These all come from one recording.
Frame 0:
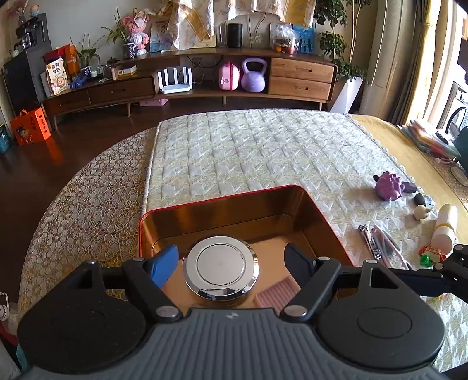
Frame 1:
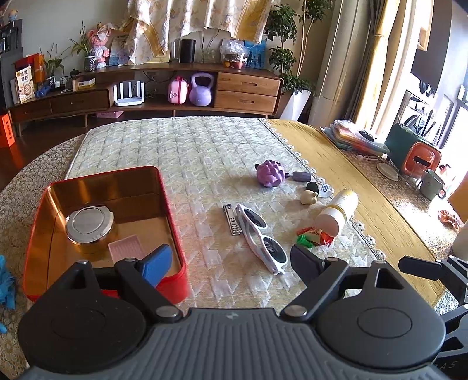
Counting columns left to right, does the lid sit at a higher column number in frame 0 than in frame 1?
yes
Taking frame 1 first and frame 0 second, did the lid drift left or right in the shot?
right
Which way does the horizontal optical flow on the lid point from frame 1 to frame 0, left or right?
right
